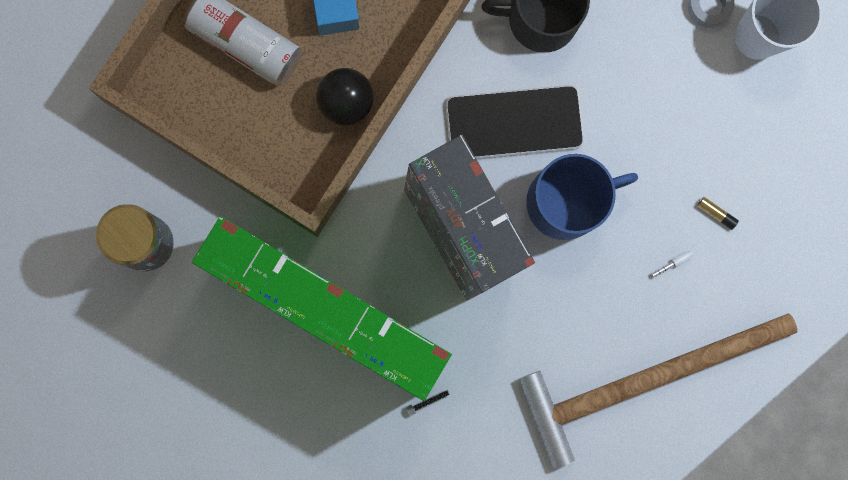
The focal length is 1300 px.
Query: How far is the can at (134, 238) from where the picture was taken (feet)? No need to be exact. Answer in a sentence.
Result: The estimated depth of the can at (134, 238) from the camera is 5 feet.
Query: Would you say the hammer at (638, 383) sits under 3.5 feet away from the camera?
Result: no
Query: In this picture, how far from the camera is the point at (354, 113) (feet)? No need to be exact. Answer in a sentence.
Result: The point at (354, 113) appears at a camera distance of 5 feet.
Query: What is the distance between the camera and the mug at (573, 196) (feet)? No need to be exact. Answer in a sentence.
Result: Judging by eye, the mug at (573, 196) is 5 feet from the camera.
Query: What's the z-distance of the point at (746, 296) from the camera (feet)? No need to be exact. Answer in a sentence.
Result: The camera depth at the point at (746, 296) is 5 feet.
